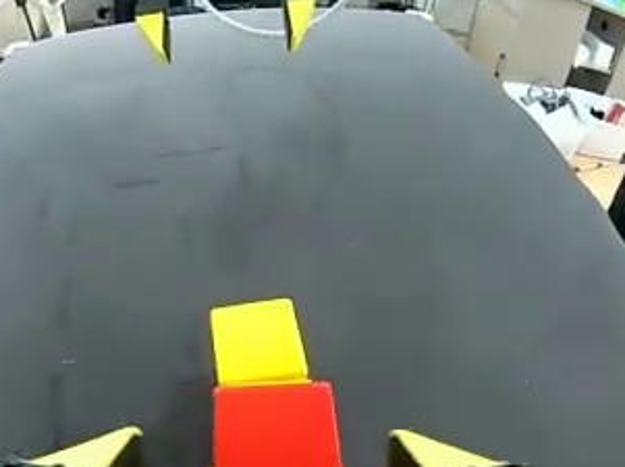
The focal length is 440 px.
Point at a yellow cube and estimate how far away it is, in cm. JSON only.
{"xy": [254, 337], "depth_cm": 15.4}
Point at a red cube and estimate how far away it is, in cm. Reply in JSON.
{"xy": [277, 430], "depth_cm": 10.5}
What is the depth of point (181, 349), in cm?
24.9
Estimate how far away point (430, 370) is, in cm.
23.9
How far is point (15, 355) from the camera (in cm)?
24.3
